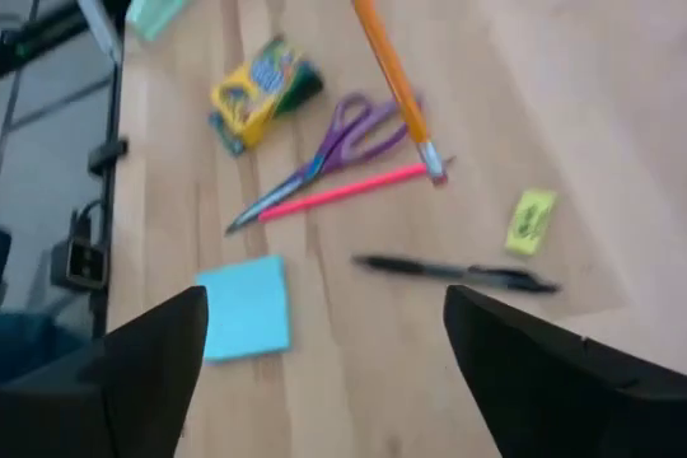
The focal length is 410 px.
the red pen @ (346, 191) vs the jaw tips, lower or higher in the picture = Higher.
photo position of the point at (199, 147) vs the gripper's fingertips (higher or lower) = Higher.
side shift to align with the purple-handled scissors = 3.5 centimeters to the right.
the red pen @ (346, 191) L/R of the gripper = Right.
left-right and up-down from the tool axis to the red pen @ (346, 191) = 4.2 centimeters to the right, 3.7 centimeters down.
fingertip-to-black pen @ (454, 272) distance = 21.7 centimeters.
